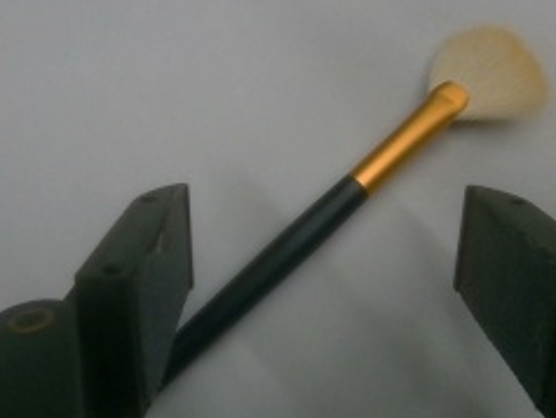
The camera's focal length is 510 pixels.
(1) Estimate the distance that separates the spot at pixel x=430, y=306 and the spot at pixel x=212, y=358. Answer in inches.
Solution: 2.0
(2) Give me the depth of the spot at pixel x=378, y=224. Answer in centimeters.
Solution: 12.2
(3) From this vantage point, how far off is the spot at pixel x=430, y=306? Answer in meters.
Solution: 0.117
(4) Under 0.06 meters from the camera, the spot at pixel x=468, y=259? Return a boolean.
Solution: False
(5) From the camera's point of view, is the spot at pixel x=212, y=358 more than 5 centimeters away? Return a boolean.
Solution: True
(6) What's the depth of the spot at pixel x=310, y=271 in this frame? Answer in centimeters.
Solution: 12.0
